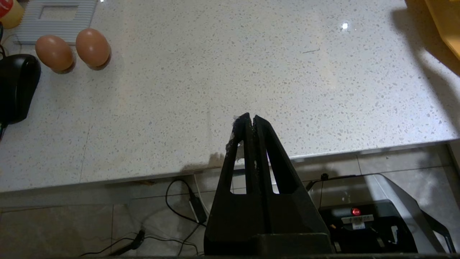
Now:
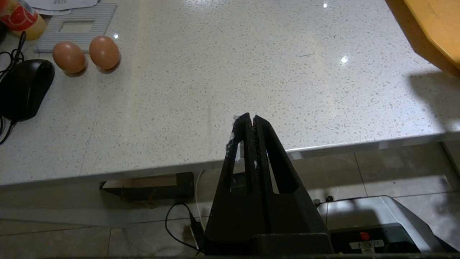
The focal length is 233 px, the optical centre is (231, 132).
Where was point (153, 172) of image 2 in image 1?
[154, 177]
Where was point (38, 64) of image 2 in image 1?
[21, 60]
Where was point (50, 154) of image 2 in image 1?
[47, 160]
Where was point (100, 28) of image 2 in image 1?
[85, 15]
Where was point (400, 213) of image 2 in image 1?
[390, 190]
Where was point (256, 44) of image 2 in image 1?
[257, 37]
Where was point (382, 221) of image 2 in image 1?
[374, 198]
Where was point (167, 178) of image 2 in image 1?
hidden
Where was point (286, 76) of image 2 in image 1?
[289, 75]
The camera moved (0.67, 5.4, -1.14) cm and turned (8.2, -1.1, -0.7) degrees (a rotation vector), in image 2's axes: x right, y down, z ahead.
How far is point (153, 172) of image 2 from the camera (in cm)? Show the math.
In image 1: (154, 177)
Lens distortion: small
Corrected for the turn = (154, 177) rotated by (-8.2, 1.1, 0.7) degrees = (155, 211)
Disparity in y = 211 - 172 = 39 px
Pixels from centre = 211 - 132 = 79 px
Depth = (focal length × move down - pixels from centre × move ahead) / disparity = (233 × 5.4 - 79 × (-1.14)) / 39 = (1258.2 - (-90.06)) / 39 = 1348.26 / 39 = 34.6 cm
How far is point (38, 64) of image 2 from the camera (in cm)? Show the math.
In image 1: (21, 60)
Lens distortion: small
Corrected for the turn = (21, 60) rotated by (-8.2, 1.1, 0.7) degrees = (36, 94)
Disparity in y = 94 - 64 = 30 px
Pixels from centre = 94 - 132 = -38 px
Depth = (focal length × move down - pixels from centre × move ahead) / disparity = (233 × 5.4 - (-38) × (-1.14)) / 30 = (1258.2 - 43.32) / 30 = 1214.88 / 30 = 40.5 cm
